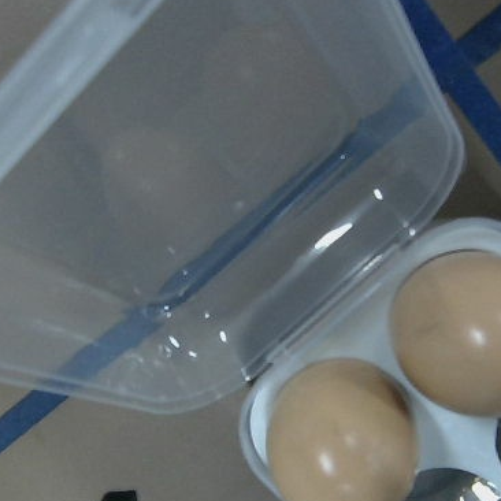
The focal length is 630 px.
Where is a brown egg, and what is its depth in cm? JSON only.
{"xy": [340, 442], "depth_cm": 16.1}
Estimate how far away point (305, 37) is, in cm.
19.0
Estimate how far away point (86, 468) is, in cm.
23.0
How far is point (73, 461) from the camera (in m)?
0.23
